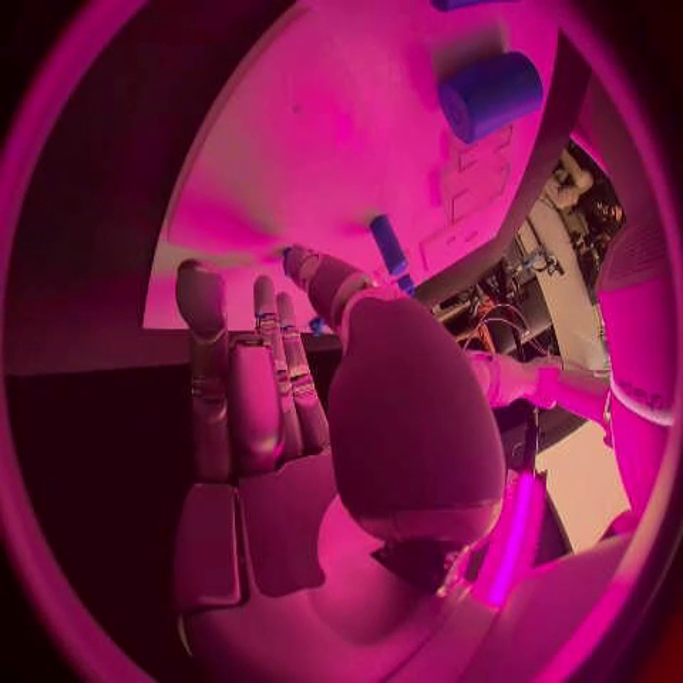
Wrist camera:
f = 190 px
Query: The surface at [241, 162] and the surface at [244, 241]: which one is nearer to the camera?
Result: Should be the surface at [241, 162].
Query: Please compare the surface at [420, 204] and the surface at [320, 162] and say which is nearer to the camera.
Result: Going with the surface at [320, 162].
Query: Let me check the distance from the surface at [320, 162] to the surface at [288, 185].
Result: I get 2.1 cm.
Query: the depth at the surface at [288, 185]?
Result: It's 9.1 cm away.
